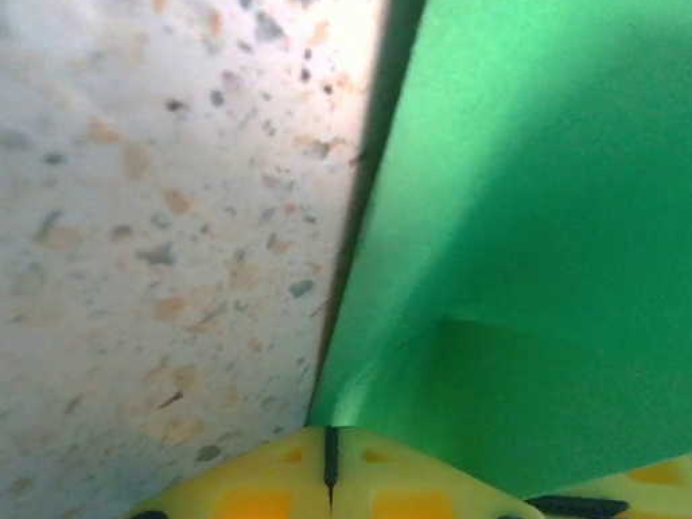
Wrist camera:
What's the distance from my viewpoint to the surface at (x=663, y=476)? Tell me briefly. That's 8.4 centimeters.
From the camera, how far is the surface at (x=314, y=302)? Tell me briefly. About 7.0 centimeters from the camera.
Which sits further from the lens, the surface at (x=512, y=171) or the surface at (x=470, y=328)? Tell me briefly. That would be the surface at (x=470, y=328).
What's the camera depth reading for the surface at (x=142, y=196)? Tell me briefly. Estimated at 4.1 centimeters.
